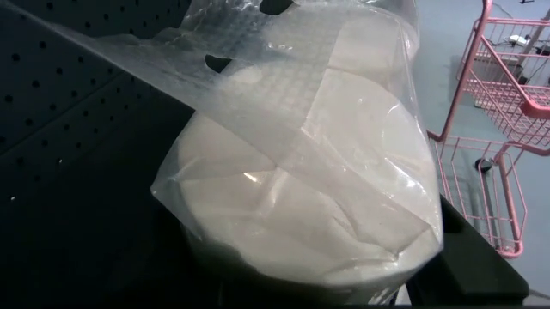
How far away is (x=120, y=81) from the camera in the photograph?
0.355 m

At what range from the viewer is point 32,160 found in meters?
0.290

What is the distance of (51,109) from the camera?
29.5 cm

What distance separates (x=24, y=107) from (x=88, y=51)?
86 millimetres

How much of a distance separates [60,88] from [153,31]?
13.9 centimetres

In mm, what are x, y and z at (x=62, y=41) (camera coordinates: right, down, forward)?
(-215, -117, 284)

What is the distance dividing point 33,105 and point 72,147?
0.061 meters

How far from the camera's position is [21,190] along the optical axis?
289mm

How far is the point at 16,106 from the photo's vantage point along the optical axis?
10.46 inches

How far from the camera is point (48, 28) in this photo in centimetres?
27.0

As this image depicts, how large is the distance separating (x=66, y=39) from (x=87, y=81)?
4.8 centimetres

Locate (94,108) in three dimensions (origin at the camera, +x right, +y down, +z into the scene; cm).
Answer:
(-21.5, -5.8, 33.5)

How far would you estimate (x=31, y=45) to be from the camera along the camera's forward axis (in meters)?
0.262

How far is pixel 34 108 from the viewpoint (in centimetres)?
27.9

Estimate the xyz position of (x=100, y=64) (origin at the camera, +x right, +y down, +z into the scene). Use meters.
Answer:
(-0.202, -0.108, 0.326)

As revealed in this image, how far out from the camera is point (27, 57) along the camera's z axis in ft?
0.860

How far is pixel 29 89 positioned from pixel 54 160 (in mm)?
79

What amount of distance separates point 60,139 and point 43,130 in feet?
0.068
